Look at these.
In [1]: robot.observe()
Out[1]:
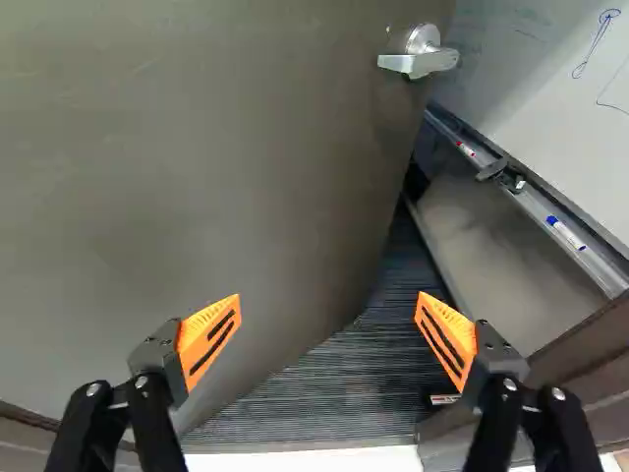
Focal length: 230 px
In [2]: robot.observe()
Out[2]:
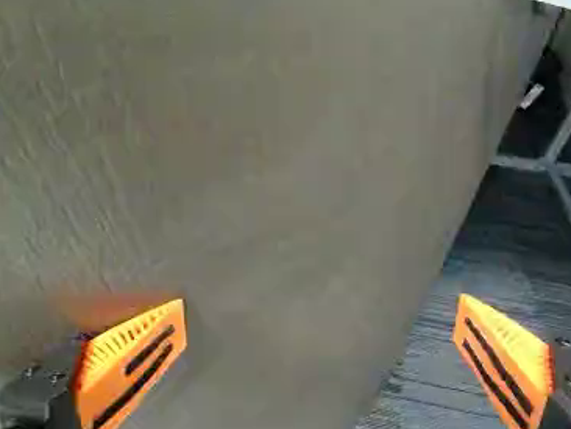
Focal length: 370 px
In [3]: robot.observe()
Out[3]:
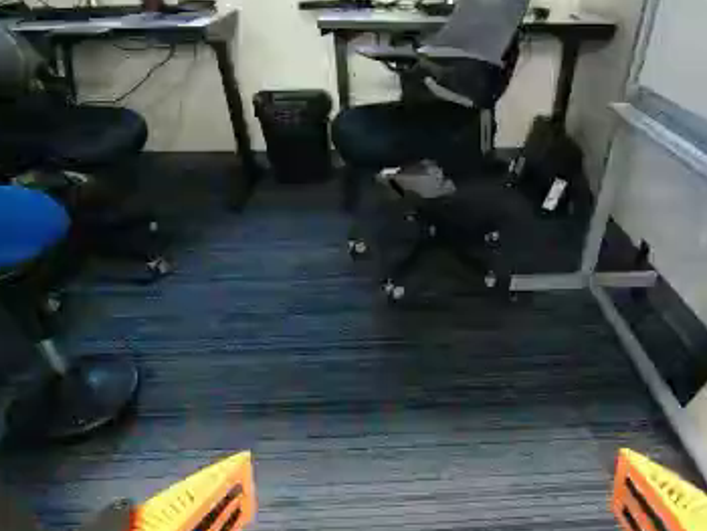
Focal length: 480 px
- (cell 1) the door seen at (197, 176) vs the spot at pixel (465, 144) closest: The door seen at (197, 176)
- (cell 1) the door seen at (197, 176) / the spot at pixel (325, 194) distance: 0.251 m
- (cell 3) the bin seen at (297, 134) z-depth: 2.667 m
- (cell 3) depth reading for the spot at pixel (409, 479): 1.106 m
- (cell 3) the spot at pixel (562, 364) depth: 1.405 m
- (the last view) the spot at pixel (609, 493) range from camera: 1.007 m
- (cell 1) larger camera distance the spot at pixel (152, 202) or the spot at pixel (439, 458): The spot at pixel (439, 458)
